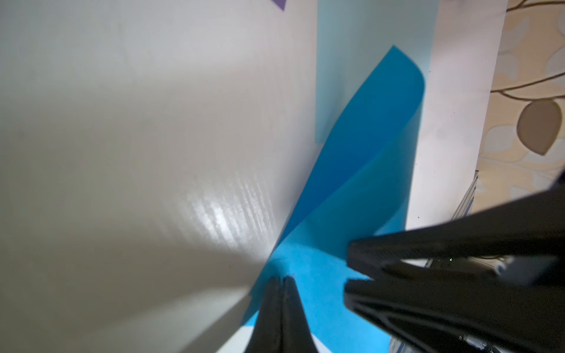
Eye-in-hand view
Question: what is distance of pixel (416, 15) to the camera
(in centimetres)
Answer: 13.7 centimetres

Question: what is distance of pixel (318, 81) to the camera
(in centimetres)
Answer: 8.9 centimetres

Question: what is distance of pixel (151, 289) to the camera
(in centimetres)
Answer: 6.4 centimetres

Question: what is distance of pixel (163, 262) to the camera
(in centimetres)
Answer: 6.4 centimetres

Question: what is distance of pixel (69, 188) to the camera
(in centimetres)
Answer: 4.7 centimetres

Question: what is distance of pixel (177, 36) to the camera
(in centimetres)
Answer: 5.3 centimetres

